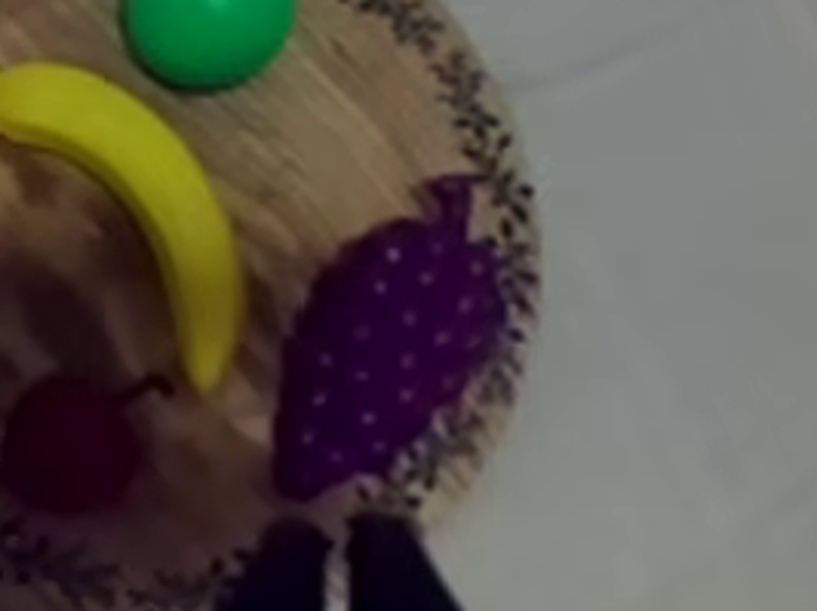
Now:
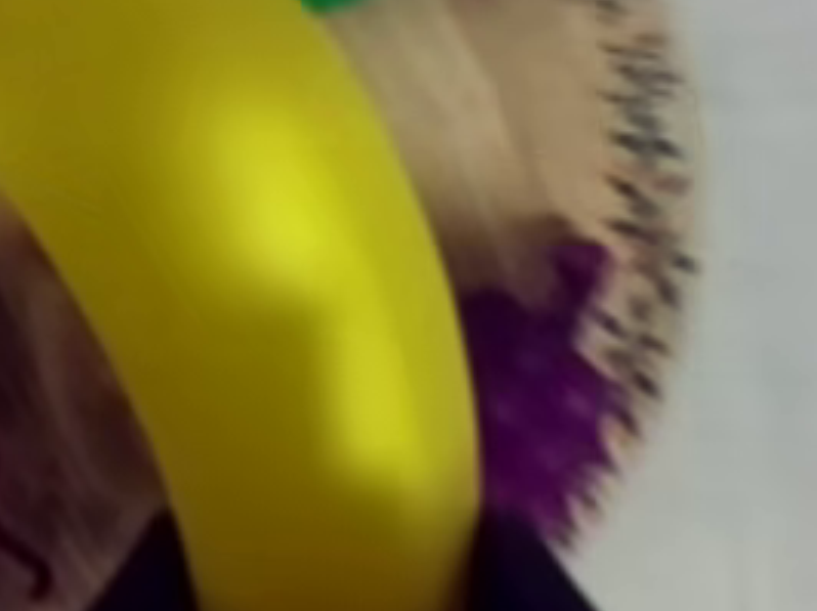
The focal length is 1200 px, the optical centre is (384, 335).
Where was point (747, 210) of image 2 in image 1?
[558, 154]
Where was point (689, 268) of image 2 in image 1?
[527, 191]
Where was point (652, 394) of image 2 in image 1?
[532, 282]
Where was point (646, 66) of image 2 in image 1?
[459, 73]
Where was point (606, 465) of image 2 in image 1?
[514, 335]
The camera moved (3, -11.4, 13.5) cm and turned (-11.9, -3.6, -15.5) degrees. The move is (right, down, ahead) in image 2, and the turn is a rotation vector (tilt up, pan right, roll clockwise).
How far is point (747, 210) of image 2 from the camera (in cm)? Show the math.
In image 1: (558, 154)
Lens distortion: too large to triangulate
Depth by eye ~ 34.0 cm
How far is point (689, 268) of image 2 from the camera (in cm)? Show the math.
In image 1: (527, 191)
Lens distortion: small
Corrected for the turn = (527, 191) rotated by (11.9, 3.6, 15.5) degrees = (682, -14)
Parallax in y = -14 - 268 = -282 px
Pixels from centre = -14 - 335 = -349 px
Depth = (focal length * move down - pixels from centre * move ahead) / parallax = (1200 * (-11.4) - (-349) * 13.5) / (-282) = (-13680 - (-4711.5)) / (-282) = -8968.5 / (-282) = 31.8 cm
